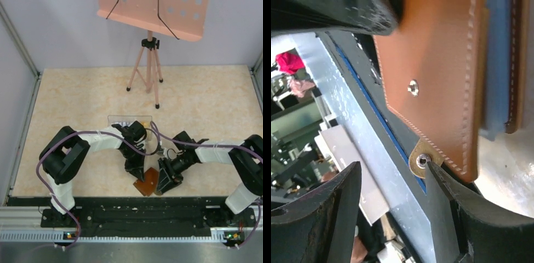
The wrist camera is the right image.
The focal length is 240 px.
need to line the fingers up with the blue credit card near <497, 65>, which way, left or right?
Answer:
Right, no doubt.
